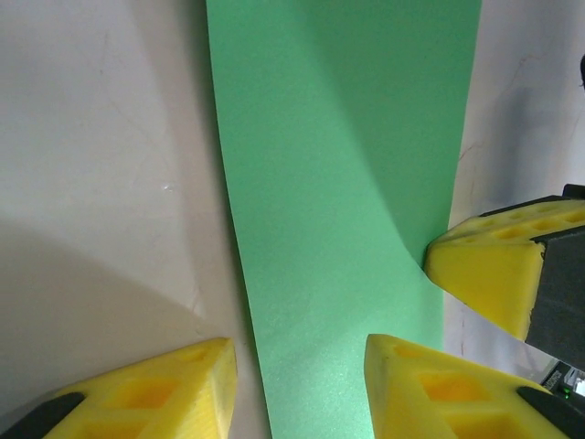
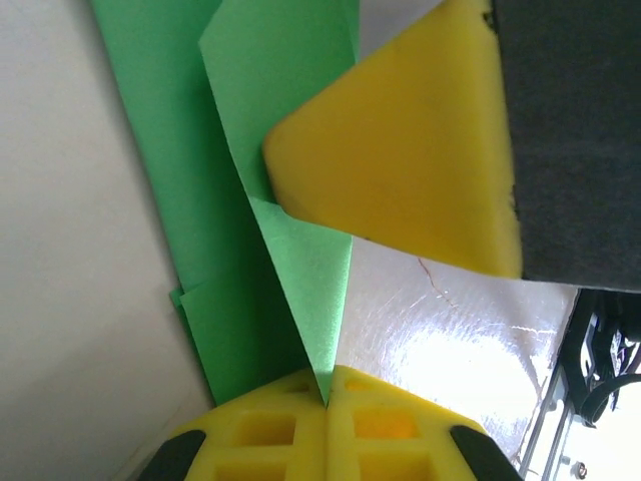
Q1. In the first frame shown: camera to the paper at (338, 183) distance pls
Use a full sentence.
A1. The distance between the lens and the paper at (338, 183) is 4.1 inches.

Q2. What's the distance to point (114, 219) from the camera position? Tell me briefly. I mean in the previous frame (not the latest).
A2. The picture puts point (114, 219) at a depth of 2.7 inches.

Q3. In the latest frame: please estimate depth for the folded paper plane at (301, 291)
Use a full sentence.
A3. The folded paper plane at (301, 291) has a depth from the camera of 2.9 inches.

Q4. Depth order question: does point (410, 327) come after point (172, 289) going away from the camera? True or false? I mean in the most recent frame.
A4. True.

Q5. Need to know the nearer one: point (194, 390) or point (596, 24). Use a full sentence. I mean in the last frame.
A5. Between point (194, 390) and point (596, 24), the one more in the foreground is point (596, 24).

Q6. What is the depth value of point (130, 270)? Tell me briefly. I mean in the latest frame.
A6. The distance from the camera to point (130, 270) is 2.8 inches.

